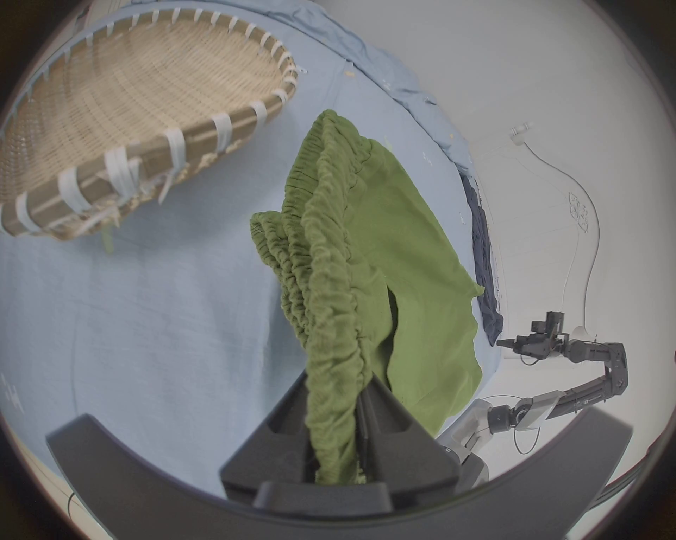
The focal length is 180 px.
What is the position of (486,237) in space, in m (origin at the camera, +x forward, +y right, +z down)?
(0.695, 0.686, -0.154)

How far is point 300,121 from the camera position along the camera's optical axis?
185mm

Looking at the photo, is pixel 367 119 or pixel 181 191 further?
pixel 367 119

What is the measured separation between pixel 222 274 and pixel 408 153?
44.0 cm

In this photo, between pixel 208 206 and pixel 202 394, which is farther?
pixel 208 206

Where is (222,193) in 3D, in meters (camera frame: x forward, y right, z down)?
(0.124, -0.091, -0.061)

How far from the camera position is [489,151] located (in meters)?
0.90

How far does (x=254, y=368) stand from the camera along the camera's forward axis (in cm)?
11.7

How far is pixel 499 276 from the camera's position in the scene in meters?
0.79

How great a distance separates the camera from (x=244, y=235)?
13.1cm

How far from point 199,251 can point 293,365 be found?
0.369ft

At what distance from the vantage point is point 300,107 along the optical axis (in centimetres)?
18.9

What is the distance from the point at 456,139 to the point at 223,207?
0.95 meters

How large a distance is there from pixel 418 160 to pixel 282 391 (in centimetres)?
51.6

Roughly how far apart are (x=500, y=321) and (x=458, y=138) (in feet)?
2.71

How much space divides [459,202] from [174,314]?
742mm

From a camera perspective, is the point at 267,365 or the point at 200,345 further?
the point at 267,365

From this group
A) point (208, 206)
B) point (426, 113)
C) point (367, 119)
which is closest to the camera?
point (208, 206)

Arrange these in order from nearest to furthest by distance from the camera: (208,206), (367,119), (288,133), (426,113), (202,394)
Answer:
(202,394) < (208,206) < (288,133) < (367,119) < (426,113)

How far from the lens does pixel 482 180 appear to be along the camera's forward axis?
93.1cm

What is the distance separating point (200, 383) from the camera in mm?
94

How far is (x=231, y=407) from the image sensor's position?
0.330 ft

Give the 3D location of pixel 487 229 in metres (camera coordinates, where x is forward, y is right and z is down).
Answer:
(0.737, 0.740, -0.205)
